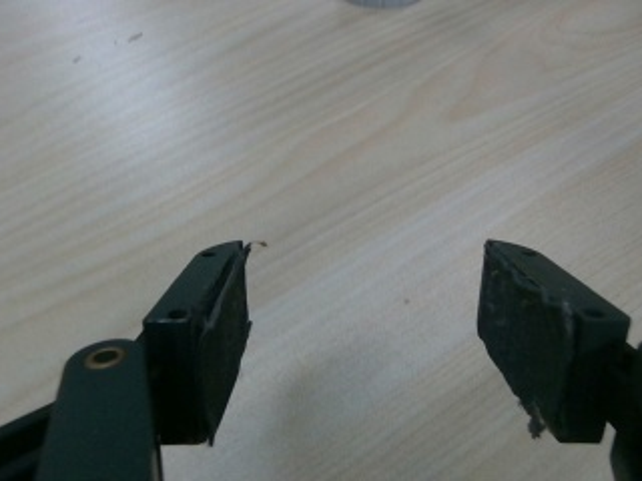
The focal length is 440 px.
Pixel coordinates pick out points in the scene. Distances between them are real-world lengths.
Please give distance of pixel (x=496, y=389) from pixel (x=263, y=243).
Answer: Roughly 9.3cm
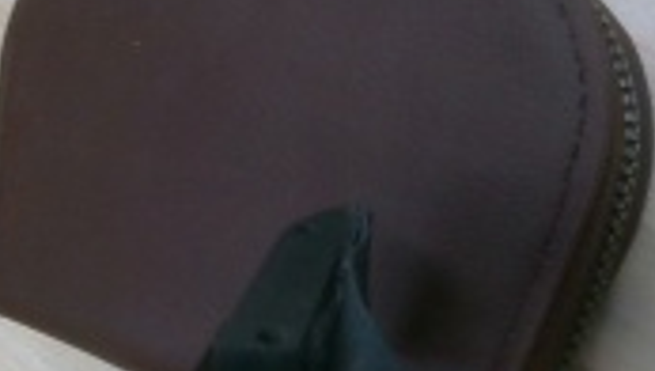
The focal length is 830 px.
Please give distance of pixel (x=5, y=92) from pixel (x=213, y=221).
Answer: Roughly 5.0cm
